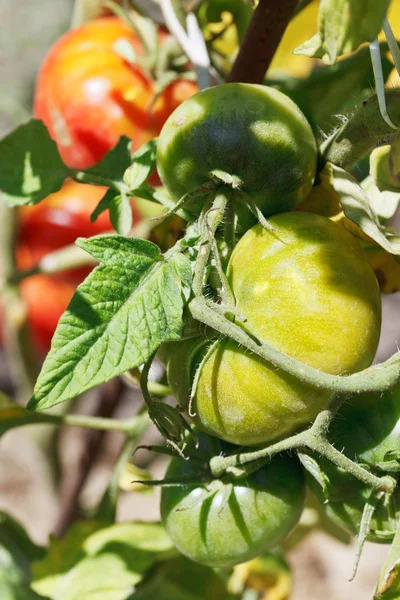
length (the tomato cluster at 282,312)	17.6 cm
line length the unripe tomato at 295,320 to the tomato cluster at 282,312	0.6 cm
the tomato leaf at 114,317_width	3.7 cm
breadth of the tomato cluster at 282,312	8.5 cm
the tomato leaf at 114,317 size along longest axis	7.5 cm
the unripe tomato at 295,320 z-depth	41.4 cm
